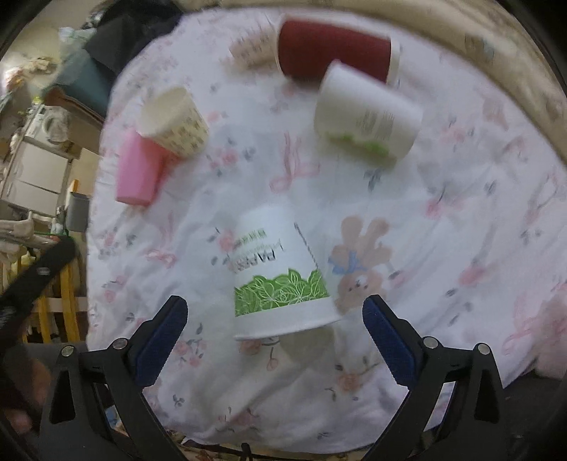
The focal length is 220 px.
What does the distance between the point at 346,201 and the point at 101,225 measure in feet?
1.102

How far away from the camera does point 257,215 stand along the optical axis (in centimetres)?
14.3

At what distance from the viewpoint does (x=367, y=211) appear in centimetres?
16.8

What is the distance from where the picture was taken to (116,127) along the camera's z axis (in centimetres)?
30.6

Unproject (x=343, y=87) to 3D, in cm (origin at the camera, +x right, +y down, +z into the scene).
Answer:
(5.0, -10.9, 12.8)

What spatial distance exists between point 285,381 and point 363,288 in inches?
3.82

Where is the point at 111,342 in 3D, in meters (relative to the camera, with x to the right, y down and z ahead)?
(-0.217, 0.142, 0.203)

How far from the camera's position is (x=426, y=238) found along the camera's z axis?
14.6cm

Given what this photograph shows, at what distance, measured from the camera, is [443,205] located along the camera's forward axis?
0.483 ft

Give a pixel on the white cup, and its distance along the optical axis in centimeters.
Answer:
[279, 279], 12.2 centimeters

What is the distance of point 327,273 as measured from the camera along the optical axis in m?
0.167

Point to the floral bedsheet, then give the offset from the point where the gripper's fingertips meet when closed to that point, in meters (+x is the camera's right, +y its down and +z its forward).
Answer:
(443, 177), offset (0.153, -0.090, 0.021)

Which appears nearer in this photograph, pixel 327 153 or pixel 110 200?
pixel 327 153

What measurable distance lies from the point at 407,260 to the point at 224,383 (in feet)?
0.620

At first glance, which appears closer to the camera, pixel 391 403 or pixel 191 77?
pixel 391 403

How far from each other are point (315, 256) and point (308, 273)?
0.047 metres

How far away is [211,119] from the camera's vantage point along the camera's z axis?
24.1 cm

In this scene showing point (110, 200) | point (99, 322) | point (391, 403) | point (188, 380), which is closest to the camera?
point (391, 403)

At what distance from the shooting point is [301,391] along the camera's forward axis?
0.464ft
